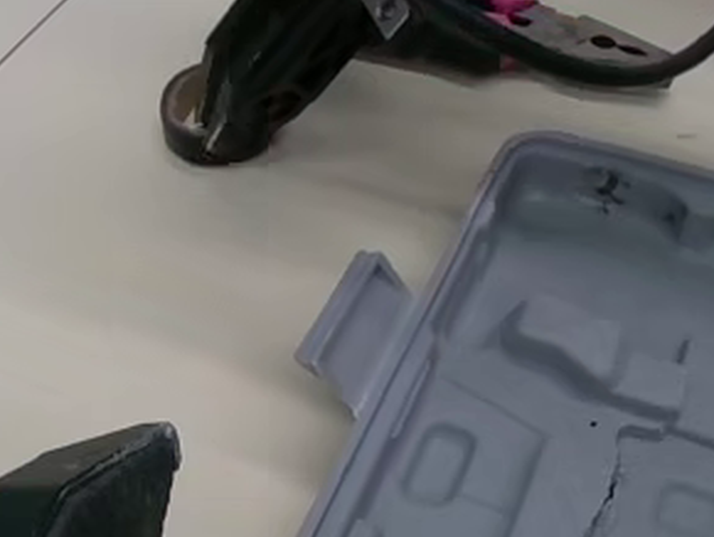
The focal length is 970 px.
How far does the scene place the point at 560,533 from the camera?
217mm

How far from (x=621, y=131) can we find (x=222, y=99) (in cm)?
13.4

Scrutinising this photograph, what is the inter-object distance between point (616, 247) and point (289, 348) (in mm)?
103

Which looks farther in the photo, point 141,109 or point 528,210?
point 141,109

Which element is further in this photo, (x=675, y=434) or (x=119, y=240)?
(x=119, y=240)

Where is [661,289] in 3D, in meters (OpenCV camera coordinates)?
(0.090, 0.006, 0.280)

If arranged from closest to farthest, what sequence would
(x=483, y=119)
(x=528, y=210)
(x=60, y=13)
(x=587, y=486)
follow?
(x=587, y=486)
(x=528, y=210)
(x=483, y=119)
(x=60, y=13)

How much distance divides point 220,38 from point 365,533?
0.169 metres

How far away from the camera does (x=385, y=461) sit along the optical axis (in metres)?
0.237

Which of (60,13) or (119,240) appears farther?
(60,13)

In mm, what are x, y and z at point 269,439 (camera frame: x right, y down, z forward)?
(-23, 46, 259)

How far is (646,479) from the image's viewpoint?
0.238 meters

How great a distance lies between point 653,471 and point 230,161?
6.85 inches

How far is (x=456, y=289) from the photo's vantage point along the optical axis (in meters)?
0.271

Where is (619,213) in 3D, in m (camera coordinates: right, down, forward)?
(0.082, -0.017, 0.299)

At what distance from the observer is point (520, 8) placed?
0.360 metres

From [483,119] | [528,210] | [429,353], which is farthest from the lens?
[483,119]

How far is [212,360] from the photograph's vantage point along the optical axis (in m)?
0.278

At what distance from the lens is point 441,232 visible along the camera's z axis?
1.002 ft

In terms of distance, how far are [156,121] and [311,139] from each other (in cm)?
5.6

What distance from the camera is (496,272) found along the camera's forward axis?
28.7 centimetres

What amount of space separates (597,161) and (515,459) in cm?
10.4

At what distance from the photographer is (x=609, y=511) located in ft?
0.758
